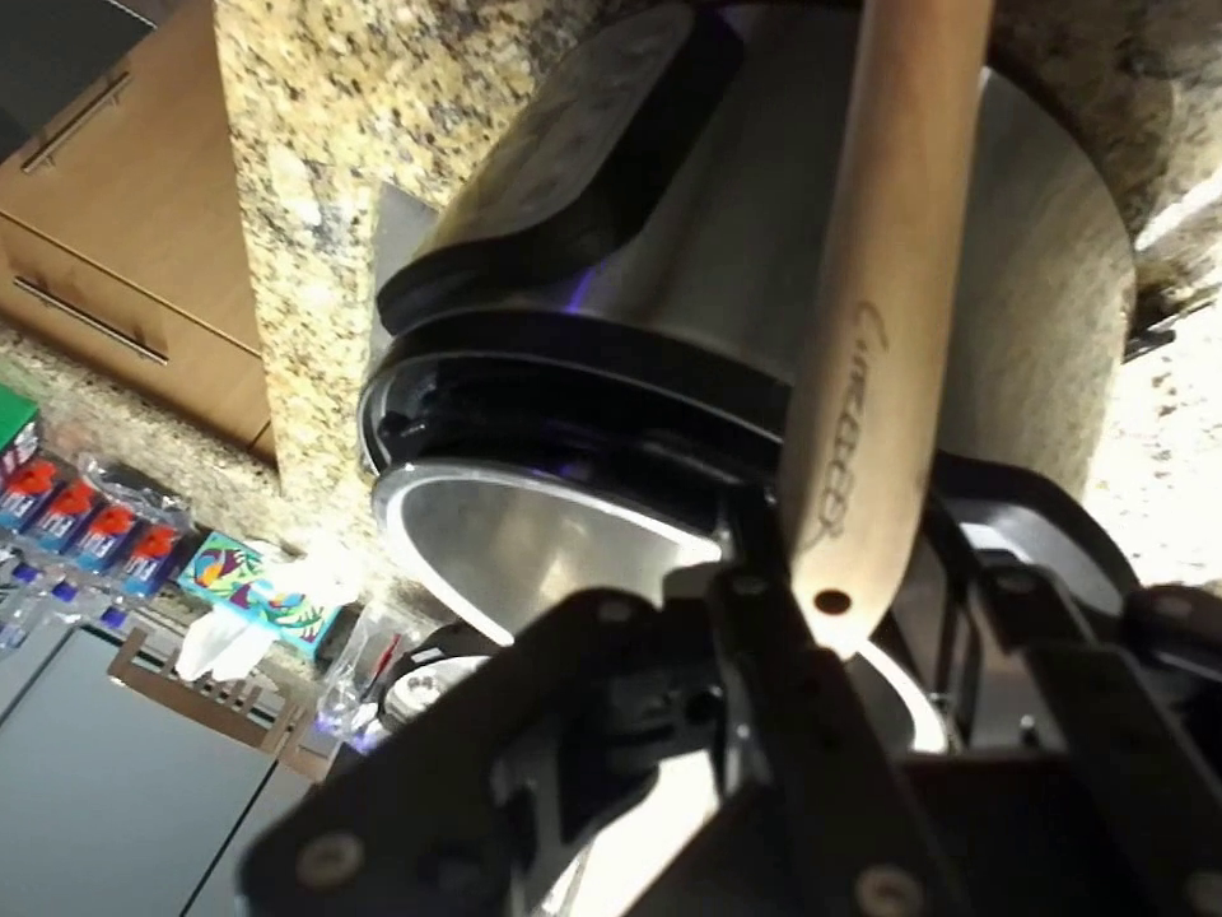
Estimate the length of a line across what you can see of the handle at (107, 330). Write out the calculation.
True size ~ 21.0 cm
Edge pixels: (13, 279), (167, 363)
Size in the image = sqrt((167 - 13)**2 + (363 - 279)**2) = 175 px
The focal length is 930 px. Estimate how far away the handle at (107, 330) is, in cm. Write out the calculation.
Distance from the camera = focal length * true size / size in the image = 930 * 21.0 / 175 = 111.6 cm
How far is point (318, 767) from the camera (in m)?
2.38
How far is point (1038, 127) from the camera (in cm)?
28.1
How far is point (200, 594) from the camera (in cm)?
141.2
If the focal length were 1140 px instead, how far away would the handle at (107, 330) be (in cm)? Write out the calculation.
Distance from the camera = focal length * true size / size in the image = 1140 * 21.0 / 175 = 136.8 cm
